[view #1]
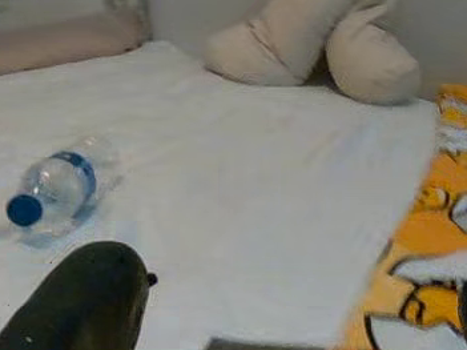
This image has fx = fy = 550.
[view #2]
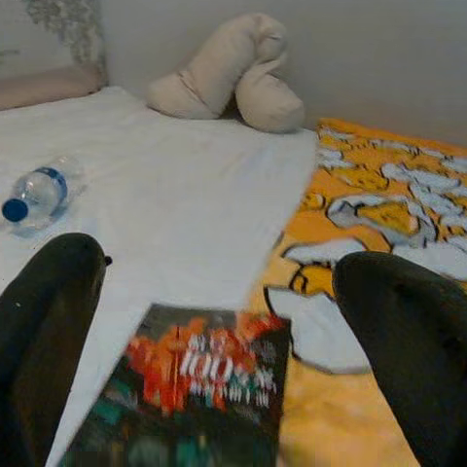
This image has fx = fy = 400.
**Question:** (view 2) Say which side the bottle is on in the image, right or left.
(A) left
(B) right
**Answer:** A

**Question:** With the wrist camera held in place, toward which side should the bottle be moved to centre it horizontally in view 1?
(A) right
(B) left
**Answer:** A

